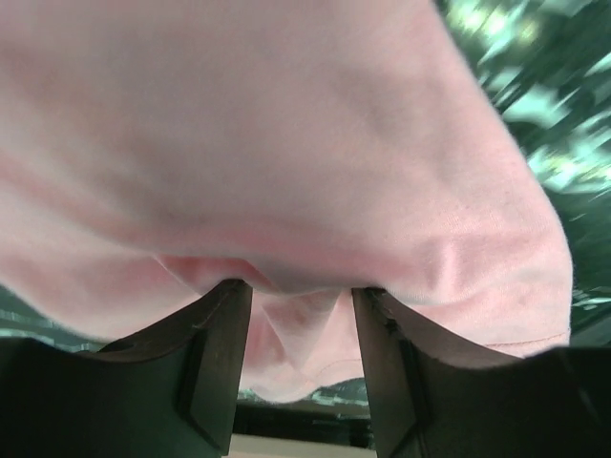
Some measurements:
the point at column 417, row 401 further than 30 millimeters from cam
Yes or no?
yes
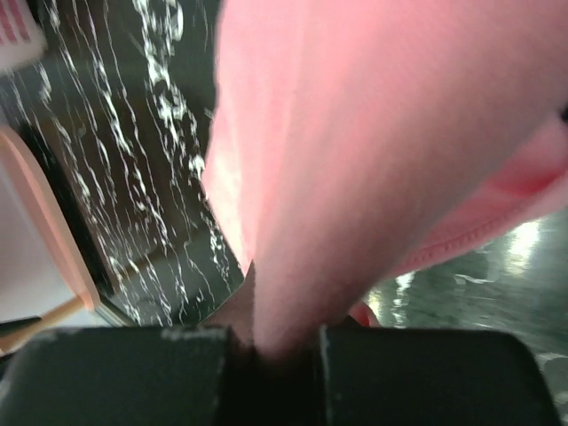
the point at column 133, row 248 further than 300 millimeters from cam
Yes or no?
yes
